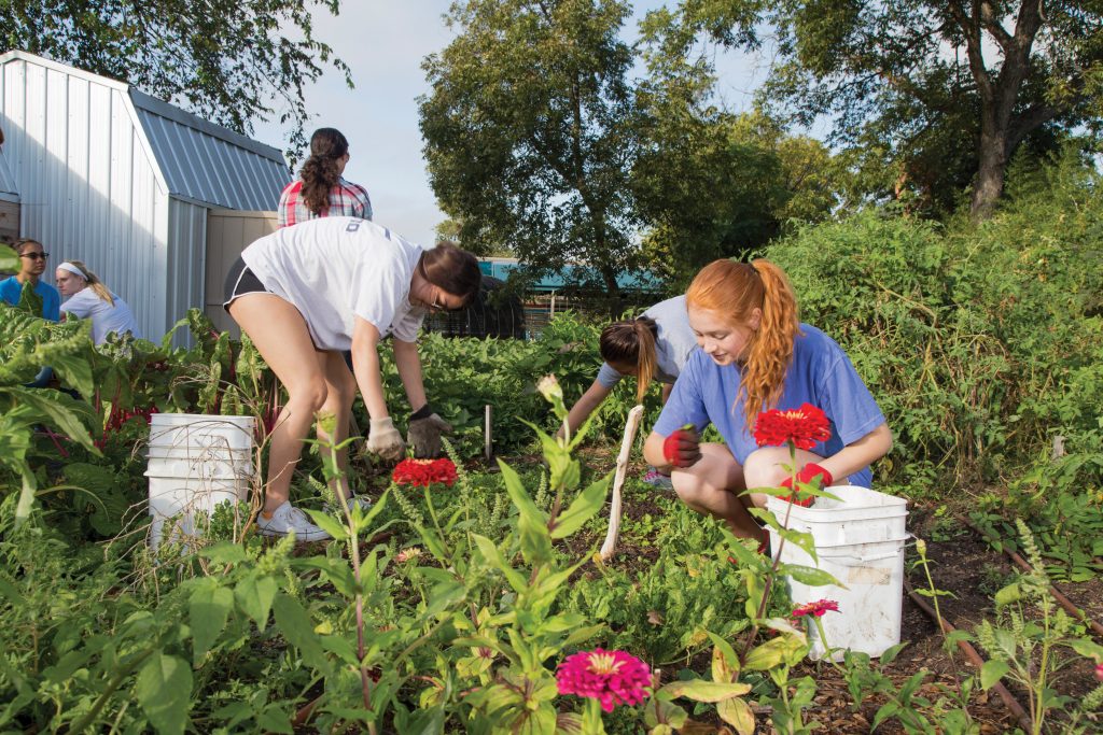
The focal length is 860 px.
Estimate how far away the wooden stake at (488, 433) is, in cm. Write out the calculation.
Edge pixels: (488, 403), (489, 463)
Physical size ≈ 28.1 cm
Size in the image = √((489 − 488)² + (463 − 403)²) = 60 px
Depth = focal length × physical size ÷ size in the image = 860 × 28.1 ÷ 60 = 402.8 cm
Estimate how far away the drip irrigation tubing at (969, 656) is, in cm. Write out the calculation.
Edge pixels: (906, 581), (1031, 726)
Physical size ≈ 44.5 cm
Size in the image = √((1031 − 906)² + (726 − 581)²) = 191 px
Depth = focal length × physical size ÷ size in the image = 860 × 44.5 ÷ 191 = 200.4 cm
